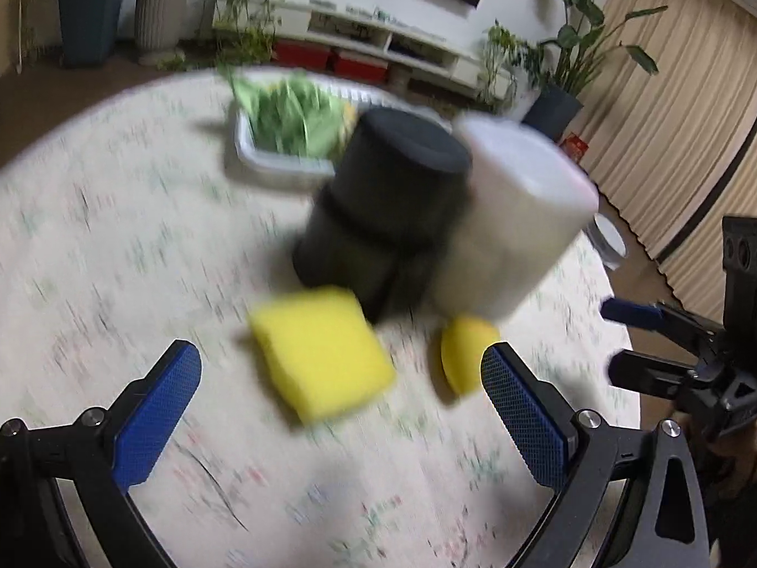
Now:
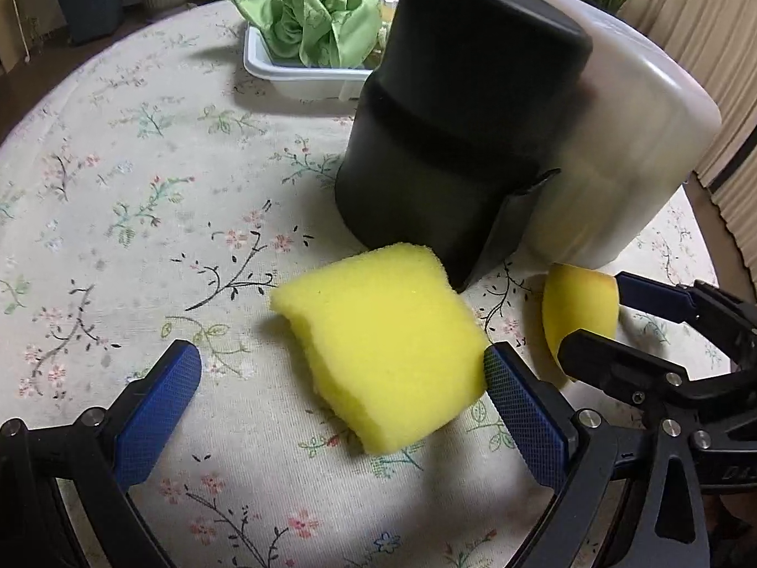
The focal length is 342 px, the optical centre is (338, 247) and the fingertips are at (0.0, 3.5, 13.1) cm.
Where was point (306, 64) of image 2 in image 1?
[280, 151]
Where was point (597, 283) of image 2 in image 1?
[480, 331]
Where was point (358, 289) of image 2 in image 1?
[305, 318]
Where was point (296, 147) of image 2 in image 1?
[267, 218]
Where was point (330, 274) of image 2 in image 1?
[286, 306]
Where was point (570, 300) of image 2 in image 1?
[459, 342]
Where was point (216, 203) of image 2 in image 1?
[208, 250]
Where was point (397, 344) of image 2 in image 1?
[327, 352]
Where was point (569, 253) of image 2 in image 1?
[462, 307]
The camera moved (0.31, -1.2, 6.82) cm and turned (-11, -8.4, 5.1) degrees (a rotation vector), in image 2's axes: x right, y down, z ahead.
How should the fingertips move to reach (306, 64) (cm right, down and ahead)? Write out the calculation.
In image 1: (280, 151)
Lens distortion: too large to triangulate
Depth by eye ~ 21.0 cm
Right of the camera ~ -2.3 cm
Down from the camera ~ -12.5 cm
From the fingertips = (right, down, depth) - fingertips = (-2.3, -12.5, 21.0) - (0.0, 3.5, 13.1) = (-2.3, -16.0, 7.9) cm
If I closed now, would that point be between the fingertips? no
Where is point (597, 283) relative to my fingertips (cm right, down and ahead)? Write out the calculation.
In image 1: (480, 331)
Lens distortion: too large to triangulate
Depth by eye ~ 11.8 cm
Right of the camera ~ 11.3 cm
Down from the camera ~ 1.6 cm
From the fingertips = (right, down, depth) - fingertips = (11.3, 1.6, 11.8) - (0.0, 3.5, 13.1) = (11.3, -1.9, -1.3) cm
If I closed now, would that point be between the fingertips? no
